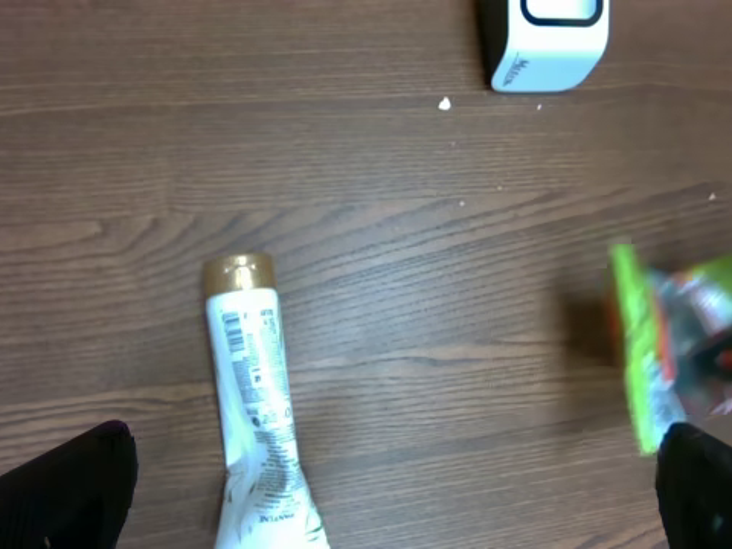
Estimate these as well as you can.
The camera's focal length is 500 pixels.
Work out how far left or right the tube near <270, 516> is from the claw. (in mm)
left 73 mm

Figure out whether the green packet near <677, 307> lies left or right of the hand.
right

How far must I push the gripper forward so the fingertips line up with the green packet near <677, 307>? (in mm)
238 mm

How far away along the pointing direction is the tube near <270, 516> from the gripper fingertips? (in mm)
137 mm

